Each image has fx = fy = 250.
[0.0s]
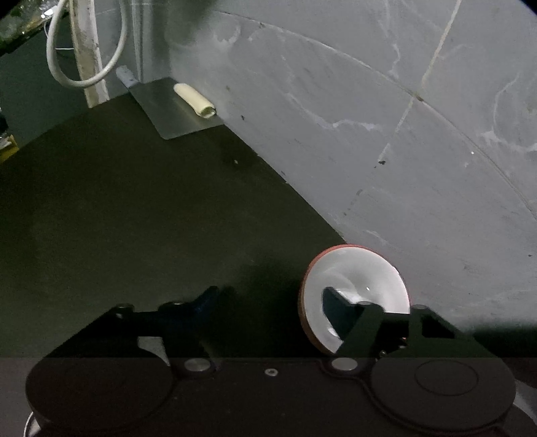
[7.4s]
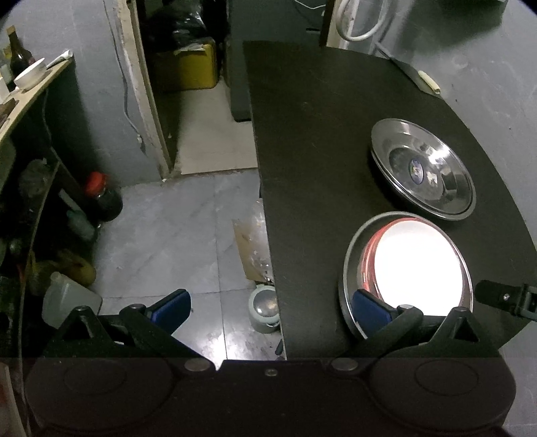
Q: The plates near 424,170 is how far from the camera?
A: 290 millimetres.
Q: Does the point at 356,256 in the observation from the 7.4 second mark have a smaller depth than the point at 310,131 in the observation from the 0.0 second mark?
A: Yes.
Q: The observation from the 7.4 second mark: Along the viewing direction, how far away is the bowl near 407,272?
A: 158 millimetres.
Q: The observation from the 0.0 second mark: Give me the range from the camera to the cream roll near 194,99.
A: 289 millimetres.
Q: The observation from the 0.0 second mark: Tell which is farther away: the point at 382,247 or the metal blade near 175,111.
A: The metal blade near 175,111.
